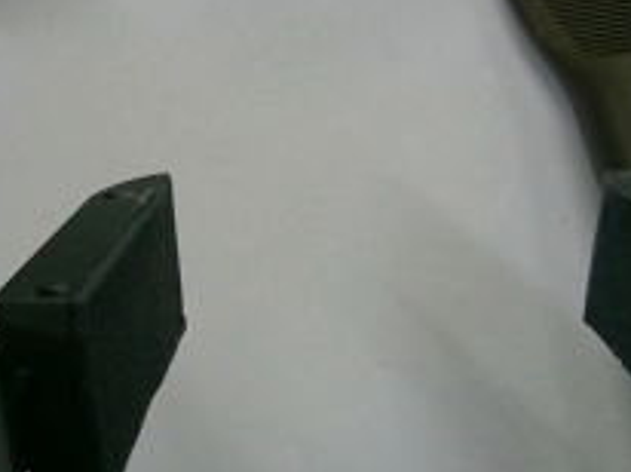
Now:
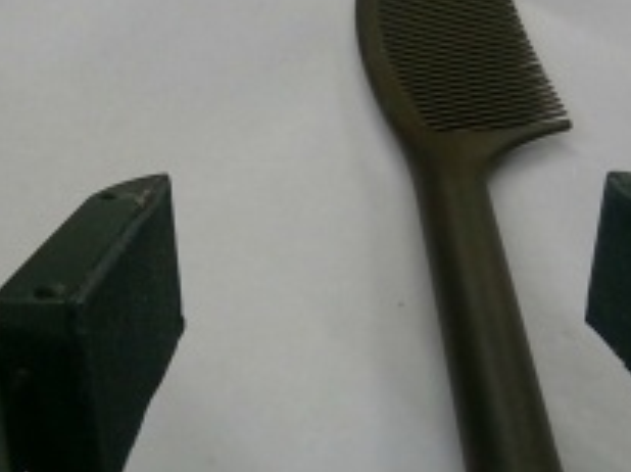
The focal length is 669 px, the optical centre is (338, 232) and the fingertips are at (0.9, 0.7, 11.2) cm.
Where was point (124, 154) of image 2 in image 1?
[262, 84]
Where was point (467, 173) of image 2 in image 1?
[630, 92]
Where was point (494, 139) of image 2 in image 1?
out of view
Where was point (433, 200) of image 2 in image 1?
[595, 120]
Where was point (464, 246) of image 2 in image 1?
out of view
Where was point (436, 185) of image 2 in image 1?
[596, 105]
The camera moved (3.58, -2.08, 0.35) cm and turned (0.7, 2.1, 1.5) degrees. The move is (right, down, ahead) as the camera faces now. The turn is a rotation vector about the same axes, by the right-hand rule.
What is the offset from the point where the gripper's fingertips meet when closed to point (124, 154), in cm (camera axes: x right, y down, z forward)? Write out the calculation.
In image 1: (262, 84)
Lens distortion: small
With the camera's turn undone = (262, 84) rotated by (-0.7, -2.1, -1.5) degrees = (234, 94)
Disparity in x = 234 − 124 = 110 px
Pixels from centre = 234 − 338 = -104 px
Depth = (focal length × move right − pixels from centre × move ahead) ÷ disparity = (669 × 3.58 − (-104) × 0.35) ÷ 110 = (2395.02 − (-36.4)) ÷ 110 = 2431.42 ÷ 110 = 22.1 cm
Right of the camera = (x − centre x) × depth ÷ focal length = (124 − 338) × 22.1 ÷ 669 = -7.1 cm
Down from the camera = (y − centre y) × depth ÷ focal length = (154 − 232) × 22.1 ÷ 669 = -2.6 cm
From the fingertips = (right, down, depth) − fingertips = (-7.1, -2.6, 22.1) − (0.9, 0.7, 11.2) = (-8.0, -3.3, 10.9) cm
Between the fingers? no
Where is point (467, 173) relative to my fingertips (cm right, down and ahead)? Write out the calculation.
In image 1: (630, 92)
Lens distortion: small
With the camera's turn undone = (630, 92) rotated by (-0.7, -2.1, -1.5) degrees = (597, 95)
Disparity in x = 597 − 467 = 130 px
Pixels from centre = 597 − 338 = 259 px
Depth = (focal length × move right − pixels from centre × move ahead) ÷ disparity = (669 × 3.58 − 259 × 0.35) ÷ 130 = (2395.02 − 90.65) ÷ 130 = 2304.37 ÷ 130 = 17.7 cm
Right of the camera = (x − centre x) × depth ÷ focal length = (467 − 338) × 17.7 ÷ 669 = 3.4 cm
Down from the camera = (y − centre y) × depth ÷ focal length = (173 − 232) × 17.7 ÷ 669 = -1.6 cm
From the fingertips = (right, down, depth) − fingertips = (3.4, -1.6, 17.7) − (0.9, 0.7, 11.2) = (2.5, -2.3, 6.5) cm
Between the fingers? no
